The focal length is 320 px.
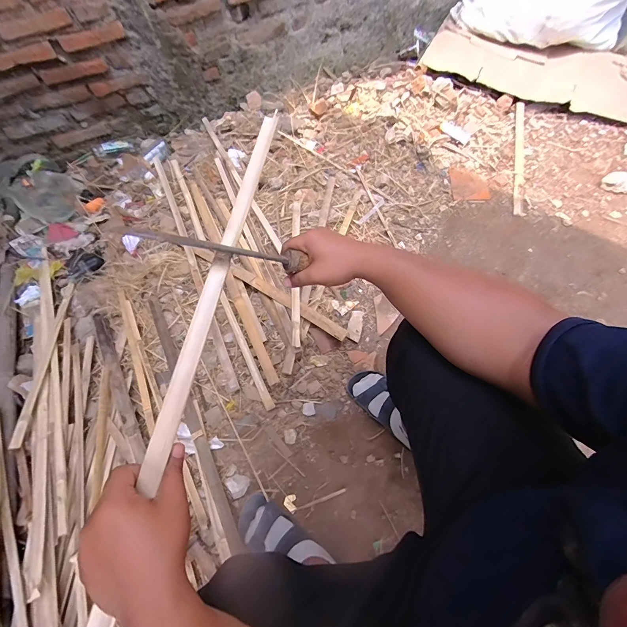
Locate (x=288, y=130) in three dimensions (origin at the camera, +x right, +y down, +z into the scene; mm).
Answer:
(-98, -718, 1238)

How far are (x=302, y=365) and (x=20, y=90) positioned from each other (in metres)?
1.333

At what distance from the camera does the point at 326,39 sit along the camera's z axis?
4.518ft

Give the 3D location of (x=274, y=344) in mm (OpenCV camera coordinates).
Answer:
(-110, 89, 895)

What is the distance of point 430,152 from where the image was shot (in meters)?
1.198

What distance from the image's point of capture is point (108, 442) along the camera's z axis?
29.36 inches

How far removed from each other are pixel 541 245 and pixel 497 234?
0.438 ft

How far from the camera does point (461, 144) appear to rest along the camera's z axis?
1.210 m

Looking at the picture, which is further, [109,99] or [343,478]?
[109,99]

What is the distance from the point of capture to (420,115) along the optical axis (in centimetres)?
128.7

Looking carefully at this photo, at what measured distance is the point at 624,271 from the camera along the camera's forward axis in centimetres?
95.3

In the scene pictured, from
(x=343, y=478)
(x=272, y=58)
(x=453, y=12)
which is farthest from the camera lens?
(x=453, y=12)

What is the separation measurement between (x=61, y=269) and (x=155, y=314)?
0.397 metres

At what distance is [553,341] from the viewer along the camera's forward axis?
0.317 metres

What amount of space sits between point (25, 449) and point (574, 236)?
5.326 feet

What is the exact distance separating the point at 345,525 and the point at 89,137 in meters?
1.609

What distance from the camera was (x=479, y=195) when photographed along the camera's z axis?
1.122 metres

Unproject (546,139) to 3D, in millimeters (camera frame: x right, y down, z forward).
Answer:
(920, -687, 1246)

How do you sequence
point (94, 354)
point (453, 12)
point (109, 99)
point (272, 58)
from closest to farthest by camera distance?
1. point (94, 354)
2. point (109, 99)
3. point (272, 58)
4. point (453, 12)

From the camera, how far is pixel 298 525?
2.303ft

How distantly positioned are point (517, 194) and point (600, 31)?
973 millimetres

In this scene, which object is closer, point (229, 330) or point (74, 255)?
point (229, 330)

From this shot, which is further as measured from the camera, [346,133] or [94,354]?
[346,133]
